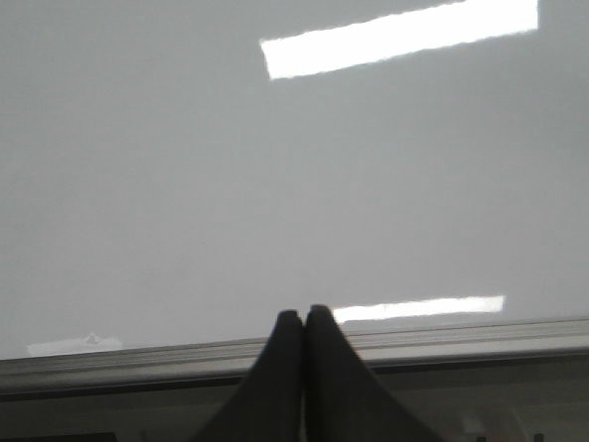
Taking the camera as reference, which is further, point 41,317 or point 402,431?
point 41,317

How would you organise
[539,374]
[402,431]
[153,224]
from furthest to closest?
[153,224] → [539,374] → [402,431]

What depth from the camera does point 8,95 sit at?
0.360 metres

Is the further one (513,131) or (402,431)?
(513,131)

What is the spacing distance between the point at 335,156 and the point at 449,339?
0.131m

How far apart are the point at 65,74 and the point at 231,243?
6.96 inches

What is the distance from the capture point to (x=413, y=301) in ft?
0.953

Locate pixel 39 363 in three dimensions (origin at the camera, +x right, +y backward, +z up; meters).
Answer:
(-0.165, -0.323, -0.092)

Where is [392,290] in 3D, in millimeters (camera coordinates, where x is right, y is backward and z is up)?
(59, -294, -42)

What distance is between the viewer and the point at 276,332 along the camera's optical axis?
0.329 feet

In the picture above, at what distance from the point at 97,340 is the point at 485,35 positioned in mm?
313

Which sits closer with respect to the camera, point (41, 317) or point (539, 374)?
point (539, 374)

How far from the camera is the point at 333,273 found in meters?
0.301

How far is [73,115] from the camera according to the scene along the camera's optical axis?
349mm

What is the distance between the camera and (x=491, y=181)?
29.1 cm

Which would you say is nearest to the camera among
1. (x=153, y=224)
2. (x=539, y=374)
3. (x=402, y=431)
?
(x=402, y=431)

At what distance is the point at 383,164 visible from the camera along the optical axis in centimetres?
30.4

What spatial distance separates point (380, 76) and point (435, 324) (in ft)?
0.519

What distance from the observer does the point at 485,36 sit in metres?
0.299

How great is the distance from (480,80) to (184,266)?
221 mm

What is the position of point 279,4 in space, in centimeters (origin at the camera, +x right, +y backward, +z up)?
(-1.0, -32.9, 14.7)

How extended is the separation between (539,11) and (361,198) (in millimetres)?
158

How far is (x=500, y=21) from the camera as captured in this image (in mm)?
298
